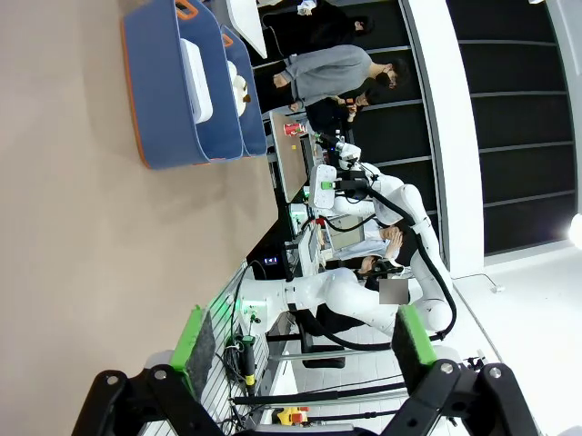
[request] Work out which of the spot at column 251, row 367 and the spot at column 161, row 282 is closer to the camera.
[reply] The spot at column 161, row 282
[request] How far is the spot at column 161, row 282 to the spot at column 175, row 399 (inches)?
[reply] 14.9 inches
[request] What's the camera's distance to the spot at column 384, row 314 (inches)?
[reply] 38.1 inches
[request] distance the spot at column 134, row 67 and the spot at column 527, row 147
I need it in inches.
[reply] 182.8 inches
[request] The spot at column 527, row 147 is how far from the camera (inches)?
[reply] 137.6 inches
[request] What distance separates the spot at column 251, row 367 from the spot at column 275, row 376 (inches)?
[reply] 10.2 inches
